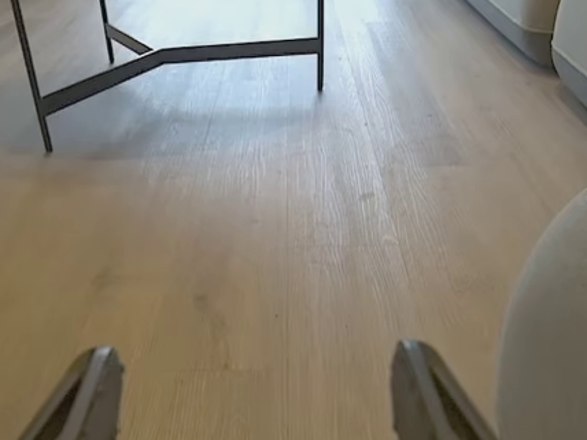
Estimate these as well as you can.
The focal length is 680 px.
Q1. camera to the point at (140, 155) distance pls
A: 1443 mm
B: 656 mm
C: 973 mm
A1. A

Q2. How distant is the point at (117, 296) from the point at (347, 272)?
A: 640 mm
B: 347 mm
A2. B

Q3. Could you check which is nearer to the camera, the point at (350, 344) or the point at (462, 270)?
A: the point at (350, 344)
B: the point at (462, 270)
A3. A

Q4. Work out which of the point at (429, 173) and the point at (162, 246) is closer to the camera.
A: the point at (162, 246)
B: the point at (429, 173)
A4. A

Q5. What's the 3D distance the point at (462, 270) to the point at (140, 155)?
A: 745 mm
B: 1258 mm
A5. A

